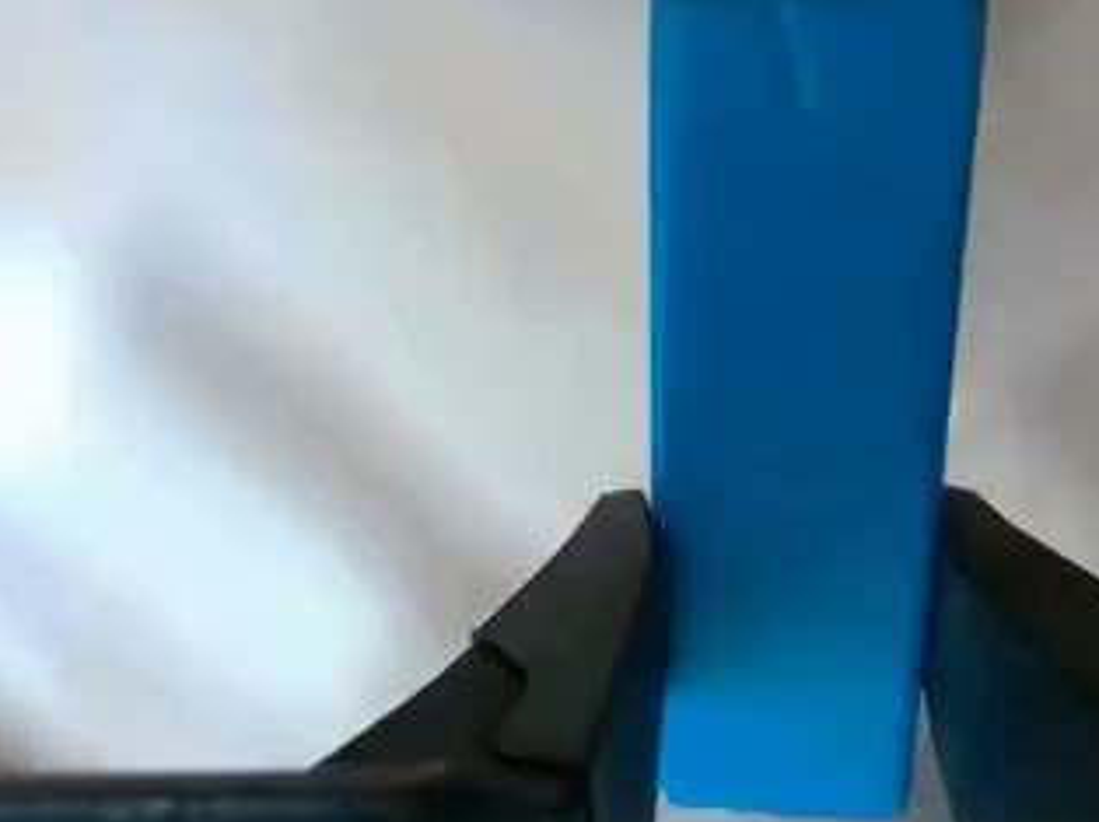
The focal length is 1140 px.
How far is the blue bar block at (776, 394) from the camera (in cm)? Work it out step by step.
True size ≈ 2.2 cm
Edge pixels: (651, 392), (945, 398)
Apparent size = √((945 - 651)² + (398 - 392)²) = 294 px
Depth = focal length × true size / apparent size = 1140 × 2.2 / 294 = 8.5 cm
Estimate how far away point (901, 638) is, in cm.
9.1
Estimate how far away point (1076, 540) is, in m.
0.18
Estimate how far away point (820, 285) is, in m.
0.08
